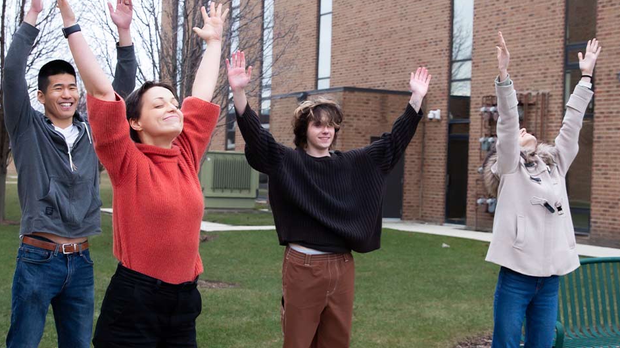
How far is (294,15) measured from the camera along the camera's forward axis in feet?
84.0

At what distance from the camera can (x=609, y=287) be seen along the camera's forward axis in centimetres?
660

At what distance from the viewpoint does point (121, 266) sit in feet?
10.9

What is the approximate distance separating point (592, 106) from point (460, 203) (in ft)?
19.2

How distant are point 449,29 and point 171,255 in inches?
796

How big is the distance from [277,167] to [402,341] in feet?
11.8

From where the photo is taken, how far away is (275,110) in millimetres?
26296

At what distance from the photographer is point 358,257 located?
46.7ft

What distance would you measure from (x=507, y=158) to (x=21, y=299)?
251 centimetres

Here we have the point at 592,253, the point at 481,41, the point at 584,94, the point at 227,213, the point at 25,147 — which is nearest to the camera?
the point at 25,147

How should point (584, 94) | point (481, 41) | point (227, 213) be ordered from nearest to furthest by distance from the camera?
point (584, 94) < point (481, 41) < point (227, 213)

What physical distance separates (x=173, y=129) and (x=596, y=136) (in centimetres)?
1566

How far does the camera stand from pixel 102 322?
3171 mm

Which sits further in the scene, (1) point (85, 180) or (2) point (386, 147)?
(2) point (386, 147)

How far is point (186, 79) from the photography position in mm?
15409

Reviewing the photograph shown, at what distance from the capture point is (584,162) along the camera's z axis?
59.7 feet

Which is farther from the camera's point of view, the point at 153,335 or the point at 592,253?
the point at 592,253

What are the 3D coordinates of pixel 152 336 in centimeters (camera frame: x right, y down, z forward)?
(-56, 58, 318)

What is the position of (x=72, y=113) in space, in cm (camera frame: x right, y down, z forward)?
(-117, -30, 443)

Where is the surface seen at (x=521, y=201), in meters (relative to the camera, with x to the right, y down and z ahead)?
(1.11, 0.15, 4.70)

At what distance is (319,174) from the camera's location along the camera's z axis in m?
4.95

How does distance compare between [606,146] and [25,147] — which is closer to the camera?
[25,147]

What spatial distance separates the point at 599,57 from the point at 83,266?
49.6 feet
